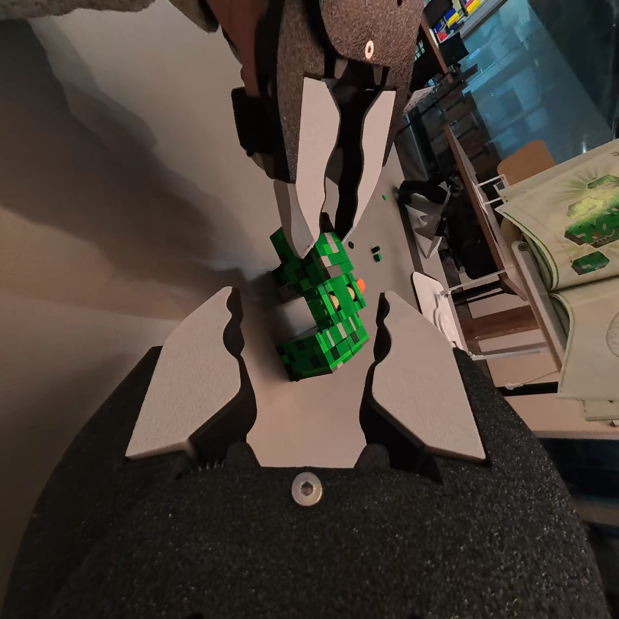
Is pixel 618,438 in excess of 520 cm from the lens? Nope.
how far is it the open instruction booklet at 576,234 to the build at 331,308 Roughly 38.4 cm.
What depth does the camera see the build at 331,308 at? Roughly 19.2 cm.
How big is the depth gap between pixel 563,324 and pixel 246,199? Roughly 11.5 cm.
